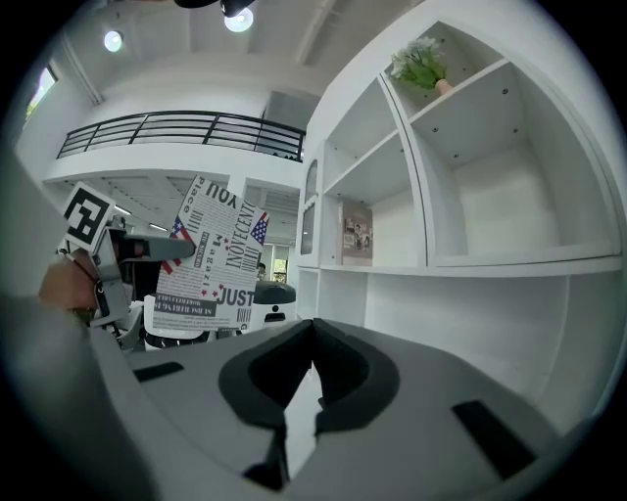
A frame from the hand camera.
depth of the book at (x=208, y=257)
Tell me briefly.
The range from the camera to the book at (x=208, y=257) is 21.3 cm.

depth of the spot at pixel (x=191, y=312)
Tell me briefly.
The range from the camera to the spot at pixel (x=191, y=312) is 18.2 cm.

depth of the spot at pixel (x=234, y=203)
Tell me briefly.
The range from the camera to the spot at pixel (x=234, y=203) is 25.6 cm.

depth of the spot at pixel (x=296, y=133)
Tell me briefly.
The range from the camera to the spot at pixel (x=296, y=133) is 225.8 cm.

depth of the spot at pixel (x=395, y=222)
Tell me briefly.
The range from the camera to the spot at pixel (x=395, y=222) is 53.4 cm.

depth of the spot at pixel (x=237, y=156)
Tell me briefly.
The range from the camera to the spot at pixel (x=237, y=156) is 168.6 cm.

